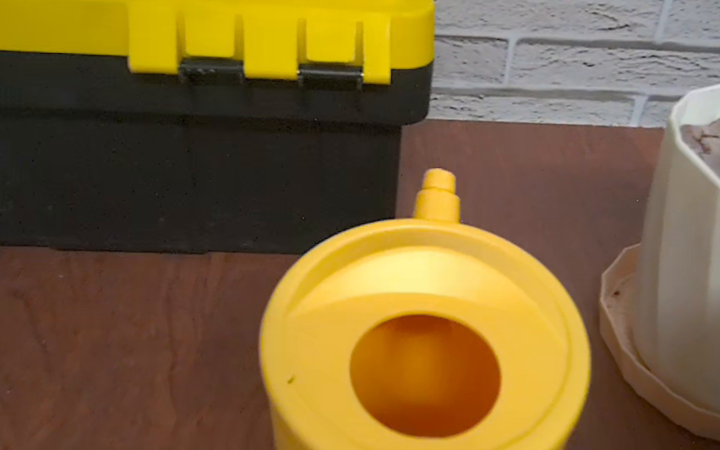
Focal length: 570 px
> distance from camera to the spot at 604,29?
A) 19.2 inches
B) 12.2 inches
A)
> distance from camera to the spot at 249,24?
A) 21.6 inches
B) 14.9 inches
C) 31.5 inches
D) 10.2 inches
D)
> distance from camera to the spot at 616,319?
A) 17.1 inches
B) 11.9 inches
B)
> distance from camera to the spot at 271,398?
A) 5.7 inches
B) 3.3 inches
A)
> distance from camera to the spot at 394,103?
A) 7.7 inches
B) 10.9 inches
B)
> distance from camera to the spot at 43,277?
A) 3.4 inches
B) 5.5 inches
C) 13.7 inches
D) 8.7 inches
C)
